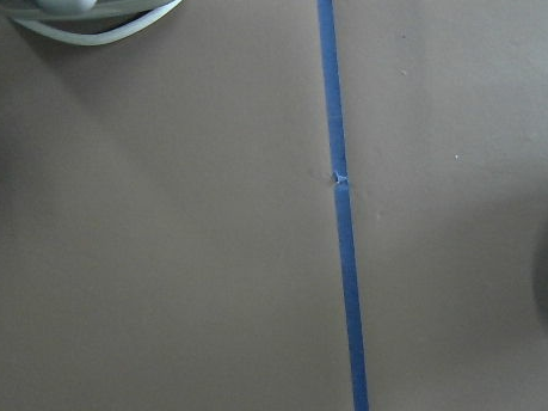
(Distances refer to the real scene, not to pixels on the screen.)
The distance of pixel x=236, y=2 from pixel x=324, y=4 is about 2.2 in.
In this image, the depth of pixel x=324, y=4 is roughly 13.9 in.
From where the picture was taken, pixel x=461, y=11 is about 13.8 in away.
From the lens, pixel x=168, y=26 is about 14.0 in away.
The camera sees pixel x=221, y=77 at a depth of 14.0 in.
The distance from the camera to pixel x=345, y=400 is 14.3 in.
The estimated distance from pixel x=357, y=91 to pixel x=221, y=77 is 3.4 in.
